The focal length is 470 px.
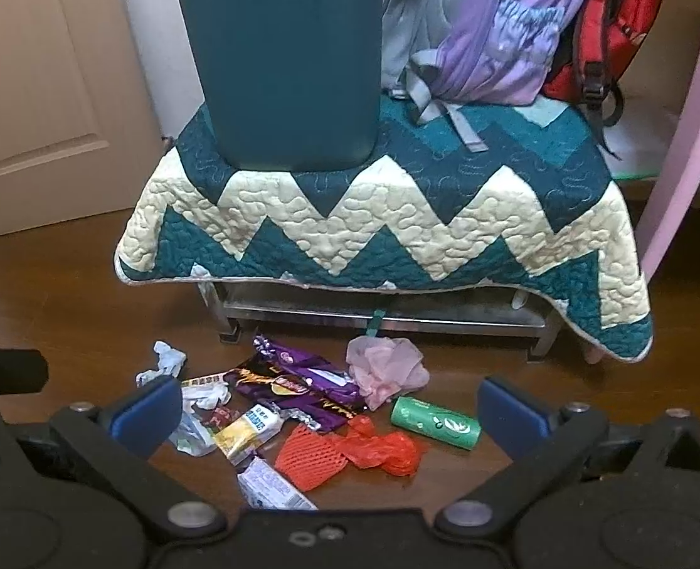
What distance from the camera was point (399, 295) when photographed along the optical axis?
74.9 centimetres

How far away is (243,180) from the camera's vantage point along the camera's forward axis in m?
0.54

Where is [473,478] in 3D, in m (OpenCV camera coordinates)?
(0.190, 0.297, 0.657)

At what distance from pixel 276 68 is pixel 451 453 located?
23.29 inches

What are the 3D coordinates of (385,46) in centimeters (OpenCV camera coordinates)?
(5.8, -37.2, 66.7)

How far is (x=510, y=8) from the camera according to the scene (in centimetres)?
50.2

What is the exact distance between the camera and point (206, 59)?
43.2 cm

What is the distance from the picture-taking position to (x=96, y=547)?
4.5 cm

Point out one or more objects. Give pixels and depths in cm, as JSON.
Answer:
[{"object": "quilt-covered bench", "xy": [380, 220], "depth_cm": 55.2}]

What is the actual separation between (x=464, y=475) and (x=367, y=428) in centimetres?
16.8

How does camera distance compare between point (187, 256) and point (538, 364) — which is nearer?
point (187, 256)

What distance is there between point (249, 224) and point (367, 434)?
14.41 inches

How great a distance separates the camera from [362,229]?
1.852 ft

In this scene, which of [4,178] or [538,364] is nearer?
[538,364]

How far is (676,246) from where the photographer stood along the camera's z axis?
93.7 centimetres

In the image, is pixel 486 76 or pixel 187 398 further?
pixel 187 398

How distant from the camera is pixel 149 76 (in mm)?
960

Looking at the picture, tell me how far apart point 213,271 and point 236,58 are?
0.33 meters
